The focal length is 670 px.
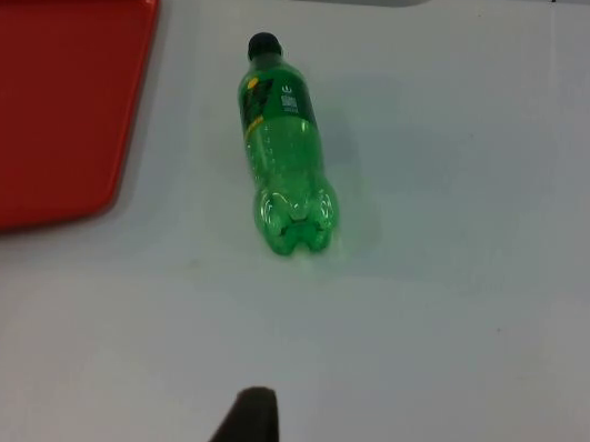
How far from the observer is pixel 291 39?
697 mm

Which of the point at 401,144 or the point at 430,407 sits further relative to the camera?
the point at 401,144

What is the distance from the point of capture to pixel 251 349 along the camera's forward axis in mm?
454

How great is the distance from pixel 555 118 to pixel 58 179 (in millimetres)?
426

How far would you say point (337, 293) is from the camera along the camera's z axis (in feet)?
1.58

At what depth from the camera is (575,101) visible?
1.988ft

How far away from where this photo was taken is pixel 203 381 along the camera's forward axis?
44.0cm

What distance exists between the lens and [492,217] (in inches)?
20.49

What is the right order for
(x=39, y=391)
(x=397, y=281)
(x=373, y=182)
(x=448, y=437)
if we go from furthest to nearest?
(x=373, y=182), (x=397, y=281), (x=39, y=391), (x=448, y=437)

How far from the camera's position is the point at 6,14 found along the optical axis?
747 millimetres

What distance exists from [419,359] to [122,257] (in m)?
0.23

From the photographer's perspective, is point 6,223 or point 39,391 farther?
point 6,223

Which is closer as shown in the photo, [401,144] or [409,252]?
[409,252]

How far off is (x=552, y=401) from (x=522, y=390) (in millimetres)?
18

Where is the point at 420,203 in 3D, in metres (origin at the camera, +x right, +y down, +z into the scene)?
(0.099, -0.014, 0.535)

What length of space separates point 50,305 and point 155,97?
0.785 ft

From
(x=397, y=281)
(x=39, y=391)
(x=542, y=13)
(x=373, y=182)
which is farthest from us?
(x=542, y=13)

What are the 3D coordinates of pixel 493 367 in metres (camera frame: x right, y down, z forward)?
(0.129, 0.095, 0.434)

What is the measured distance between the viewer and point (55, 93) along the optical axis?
648 millimetres

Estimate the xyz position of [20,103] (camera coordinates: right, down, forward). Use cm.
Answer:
(-25.3, -10.8, 64.1)

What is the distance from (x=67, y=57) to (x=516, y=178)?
17.54 inches

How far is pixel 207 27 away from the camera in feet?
2.35
